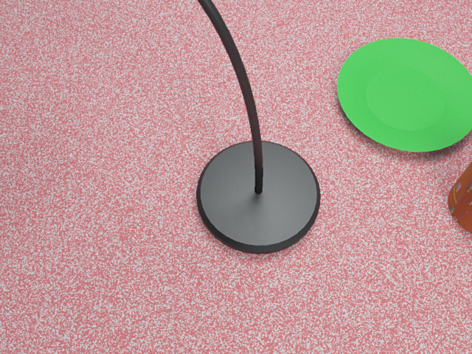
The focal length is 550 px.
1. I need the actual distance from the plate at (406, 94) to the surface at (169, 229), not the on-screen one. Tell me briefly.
The distance separating the plate at (406, 94) and the surface at (169, 229) is roughly 33.9 cm.
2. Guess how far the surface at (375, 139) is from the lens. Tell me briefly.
From where the picture was taken, the surface at (375, 139) is about 63.9 cm away.
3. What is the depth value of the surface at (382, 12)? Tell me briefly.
The z-distance from the camera to the surface at (382, 12) is 75.8 cm.
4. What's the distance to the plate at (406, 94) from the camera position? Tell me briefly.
The plate at (406, 94) has a depth from the camera of 68.6 cm.
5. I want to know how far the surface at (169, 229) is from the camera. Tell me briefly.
The surface at (169, 229) is at a depth of 60.2 cm.
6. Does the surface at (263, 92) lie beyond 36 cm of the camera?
yes
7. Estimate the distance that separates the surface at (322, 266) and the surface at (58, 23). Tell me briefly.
Between the surface at (322, 266) and the surface at (58, 23), the distance is 47.9 cm.
